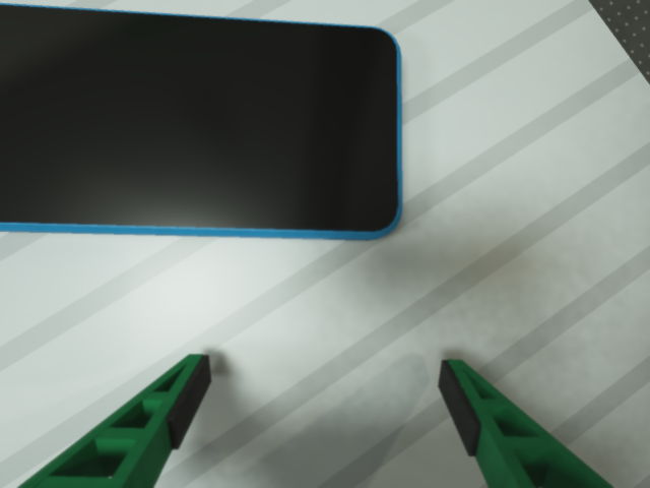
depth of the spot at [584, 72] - 12.4 centimetres
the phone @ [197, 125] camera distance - 10.5 centimetres
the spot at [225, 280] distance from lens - 10.8 centimetres
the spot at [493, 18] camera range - 12.4 centimetres
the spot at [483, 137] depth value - 11.9 centimetres
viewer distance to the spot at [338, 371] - 10.8 centimetres
